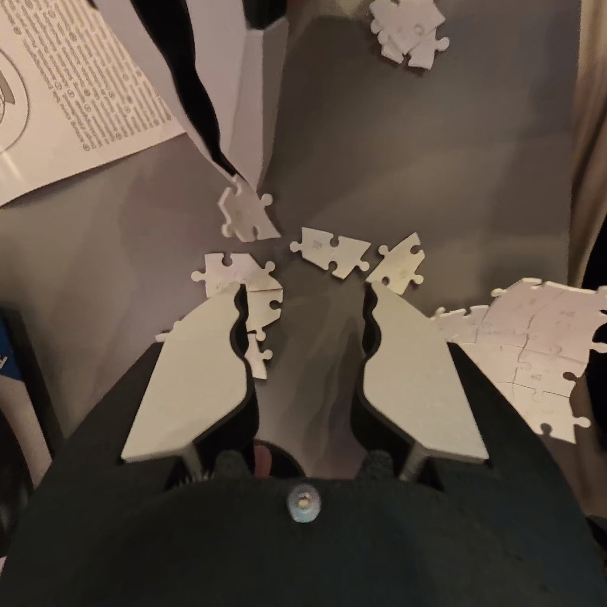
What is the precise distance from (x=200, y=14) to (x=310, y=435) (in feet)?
0.639

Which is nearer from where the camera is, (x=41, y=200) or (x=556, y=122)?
(x=41, y=200)

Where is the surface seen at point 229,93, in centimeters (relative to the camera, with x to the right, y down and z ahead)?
(-2.2, -6.2, 8.5)

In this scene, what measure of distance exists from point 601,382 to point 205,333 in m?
0.293

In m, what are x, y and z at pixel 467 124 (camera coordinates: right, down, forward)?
(0.096, -0.104, 0.166)

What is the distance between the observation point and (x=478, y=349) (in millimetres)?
185

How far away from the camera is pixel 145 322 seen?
0.508 feet

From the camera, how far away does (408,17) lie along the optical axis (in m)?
0.148

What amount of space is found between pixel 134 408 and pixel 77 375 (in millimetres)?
117

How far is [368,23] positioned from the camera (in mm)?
149

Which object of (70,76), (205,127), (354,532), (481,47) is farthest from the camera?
(481,47)

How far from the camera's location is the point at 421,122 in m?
0.161

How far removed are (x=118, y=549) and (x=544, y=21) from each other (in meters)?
0.286

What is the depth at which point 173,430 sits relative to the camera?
0.064 m

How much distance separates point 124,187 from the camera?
14.3 cm

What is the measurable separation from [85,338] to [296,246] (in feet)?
0.403

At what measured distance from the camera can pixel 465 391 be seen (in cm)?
7.3

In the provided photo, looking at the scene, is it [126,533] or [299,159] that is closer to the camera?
[126,533]

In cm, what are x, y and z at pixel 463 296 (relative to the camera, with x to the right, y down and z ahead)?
(10.5, -0.4, 18.3)

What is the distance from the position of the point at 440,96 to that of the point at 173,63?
14.4cm

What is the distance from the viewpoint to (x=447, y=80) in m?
0.160

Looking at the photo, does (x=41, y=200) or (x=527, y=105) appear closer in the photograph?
(x=41, y=200)

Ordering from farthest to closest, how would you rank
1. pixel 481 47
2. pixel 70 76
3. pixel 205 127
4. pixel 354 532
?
pixel 481 47, pixel 70 76, pixel 205 127, pixel 354 532
